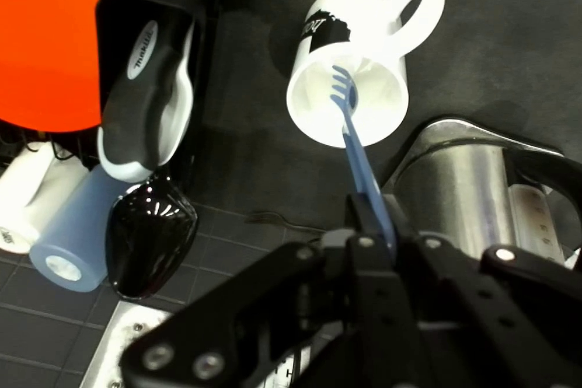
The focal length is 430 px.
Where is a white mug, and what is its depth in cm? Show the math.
Pixel: (39, 179)
Endpoints: (0, 176), (53, 215)
Apparent span = √((53 - 0)² + (215 - 176)²) = 66 px
Real span ≈ 7.0 cm
Distance = focal length · real span / apparent span = 430 · 7.0 / 66 = 45.6 cm
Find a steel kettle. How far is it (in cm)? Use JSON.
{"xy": [473, 179], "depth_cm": 41.2}
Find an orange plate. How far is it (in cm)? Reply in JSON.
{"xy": [10, 47], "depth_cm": 34.8}
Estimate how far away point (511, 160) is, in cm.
40.8
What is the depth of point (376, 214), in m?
0.149
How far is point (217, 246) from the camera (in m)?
0.560
